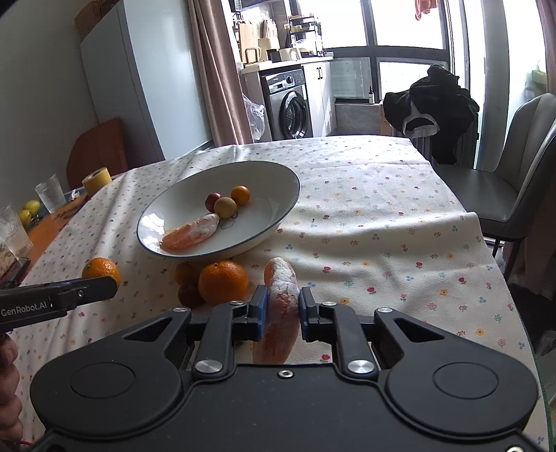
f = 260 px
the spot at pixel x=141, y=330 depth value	72 mm
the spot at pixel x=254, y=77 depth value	1440 mm
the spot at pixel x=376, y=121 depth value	2415 mm
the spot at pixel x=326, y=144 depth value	499 mm
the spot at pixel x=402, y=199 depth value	302 mm
